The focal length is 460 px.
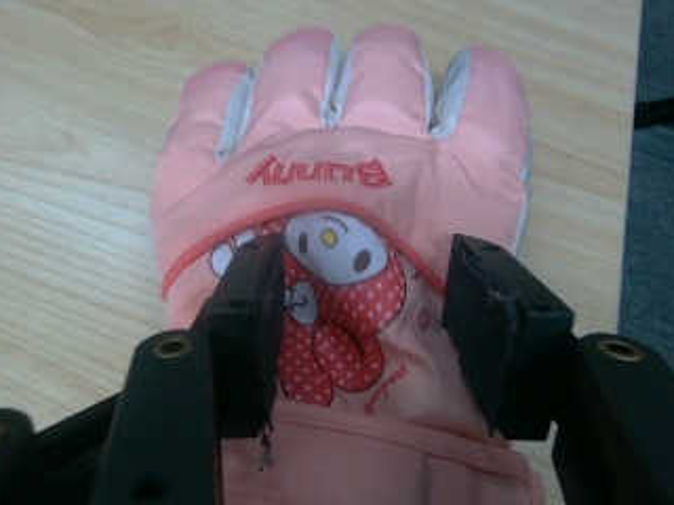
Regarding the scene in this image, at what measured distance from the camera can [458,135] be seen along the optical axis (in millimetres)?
117

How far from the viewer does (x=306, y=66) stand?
133 millimetres

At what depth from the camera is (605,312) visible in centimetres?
15.0

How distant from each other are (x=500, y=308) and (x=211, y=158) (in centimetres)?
8.1

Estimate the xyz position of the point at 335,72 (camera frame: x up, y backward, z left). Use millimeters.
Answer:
(53, -134, 0)

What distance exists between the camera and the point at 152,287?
0.134 meters

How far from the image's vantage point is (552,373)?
0.239ft

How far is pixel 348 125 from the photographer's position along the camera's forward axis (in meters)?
0.117

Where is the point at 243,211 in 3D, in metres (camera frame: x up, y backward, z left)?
(0.009, -0.102, 0.021)

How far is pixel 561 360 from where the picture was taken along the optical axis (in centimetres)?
7.2

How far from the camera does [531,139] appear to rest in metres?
0.177

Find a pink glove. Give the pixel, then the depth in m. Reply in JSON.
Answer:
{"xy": [340, 211], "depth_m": 0.102}

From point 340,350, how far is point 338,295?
12 mm

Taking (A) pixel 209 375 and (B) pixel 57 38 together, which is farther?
(B) pixel 57 38

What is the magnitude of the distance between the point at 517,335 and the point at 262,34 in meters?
0.162

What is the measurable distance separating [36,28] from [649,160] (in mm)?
1128

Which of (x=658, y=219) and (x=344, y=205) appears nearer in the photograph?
(x=344, y=205)

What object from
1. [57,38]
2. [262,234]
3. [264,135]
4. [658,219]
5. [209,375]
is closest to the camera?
[209,375]
